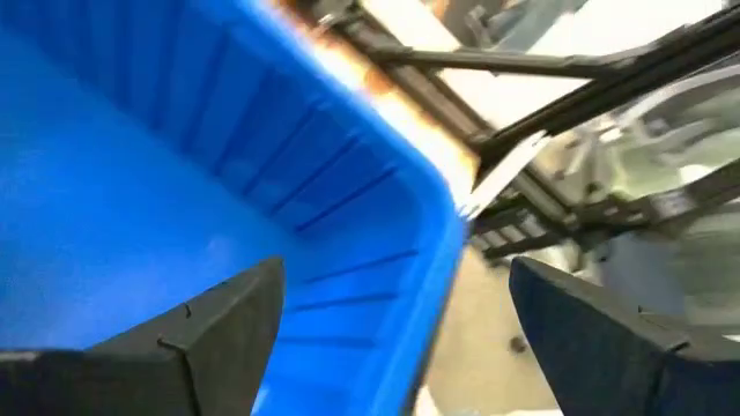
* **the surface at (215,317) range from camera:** 0.067 m.
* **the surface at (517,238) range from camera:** 0.722 m.
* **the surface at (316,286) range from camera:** 0.348 m.
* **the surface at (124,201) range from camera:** 0.309 m.
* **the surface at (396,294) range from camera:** 0.228 m.
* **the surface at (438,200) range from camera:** 0.240 m.
